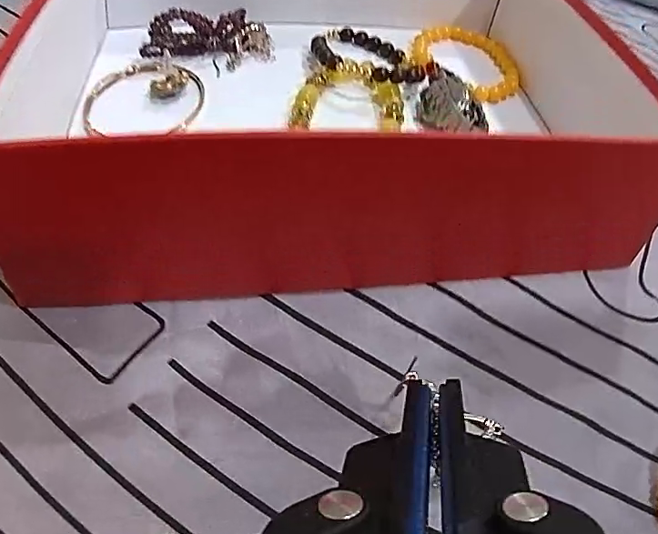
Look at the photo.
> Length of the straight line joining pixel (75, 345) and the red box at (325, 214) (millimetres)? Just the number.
87
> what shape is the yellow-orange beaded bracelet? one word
Round
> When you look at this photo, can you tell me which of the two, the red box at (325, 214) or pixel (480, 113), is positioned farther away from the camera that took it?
pixel (480, 113)
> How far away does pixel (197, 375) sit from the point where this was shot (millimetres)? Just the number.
160
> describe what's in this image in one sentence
A gripper holds a silvery piece of jewelry over a striped cloth, in front of an open red box with a white interior that holds several beaded bracelets and other jewelry.
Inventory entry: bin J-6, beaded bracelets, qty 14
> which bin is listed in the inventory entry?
Bin J-6
